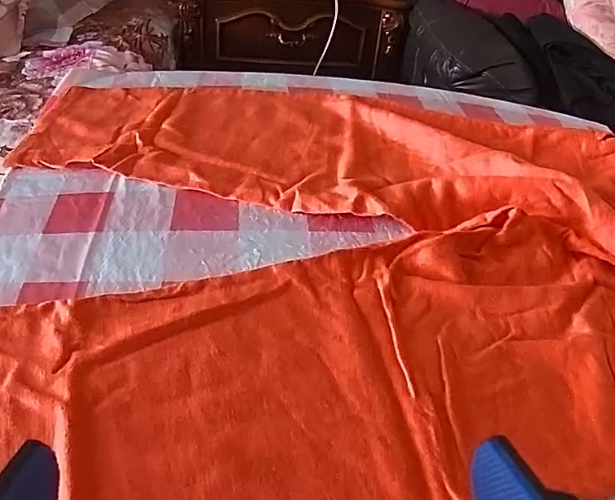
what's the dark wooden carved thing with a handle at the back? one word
nightstand
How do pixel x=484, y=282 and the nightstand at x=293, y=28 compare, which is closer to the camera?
pixel x=484, y=282
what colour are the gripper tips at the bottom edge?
They're blue, with the left one looking very dark.
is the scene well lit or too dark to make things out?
well lit
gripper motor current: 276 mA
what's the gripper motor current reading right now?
276 mA
